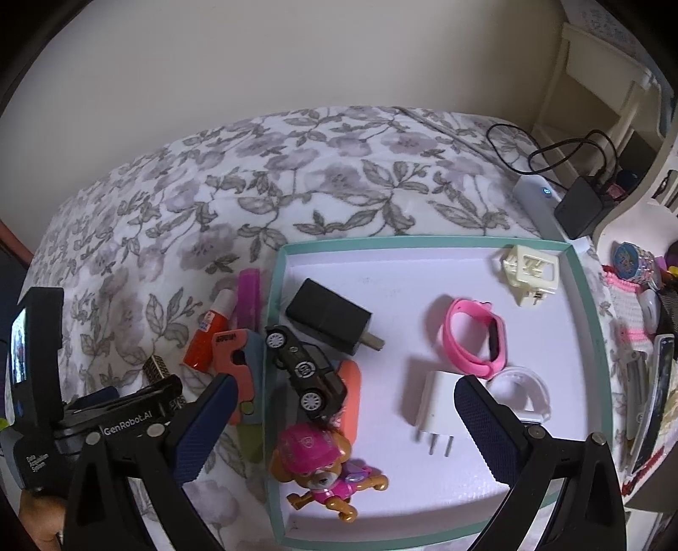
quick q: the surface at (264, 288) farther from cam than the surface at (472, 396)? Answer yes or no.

Yes.

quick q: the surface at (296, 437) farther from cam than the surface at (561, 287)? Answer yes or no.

No.

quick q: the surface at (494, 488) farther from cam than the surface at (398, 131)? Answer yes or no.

No.

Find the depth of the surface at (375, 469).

158 mm.

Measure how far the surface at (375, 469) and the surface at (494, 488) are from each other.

102 mm.

